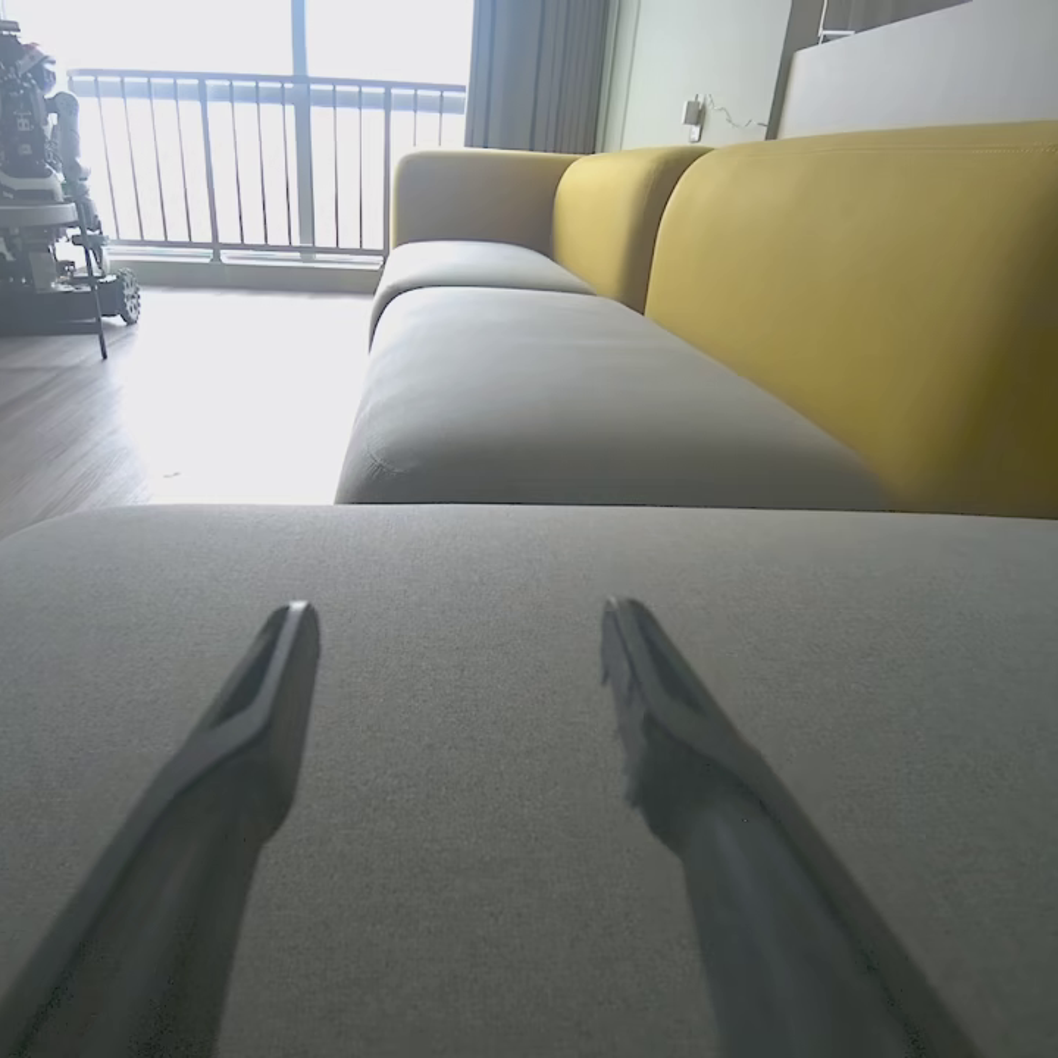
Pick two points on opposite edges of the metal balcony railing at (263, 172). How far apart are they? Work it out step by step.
Actual size ≈ 66.0 cm
Edges: (260, 250), (267, 77)
Apparent size = sqrt((267 - 260)^2 + (250 - 77)^2) = 173 px
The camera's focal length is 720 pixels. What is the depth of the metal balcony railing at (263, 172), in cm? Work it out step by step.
Depth = focal length * actual size / apparent size = 720 * 66.0 / 173 = 274.7 cm
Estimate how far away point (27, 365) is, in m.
1.93
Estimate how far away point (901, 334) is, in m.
0.73
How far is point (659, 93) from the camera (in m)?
2.10
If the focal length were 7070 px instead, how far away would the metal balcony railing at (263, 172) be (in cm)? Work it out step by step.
Depth = focal length * actual size / apparent size = 7070 * 66.0 / 173 = 2697.2 cm
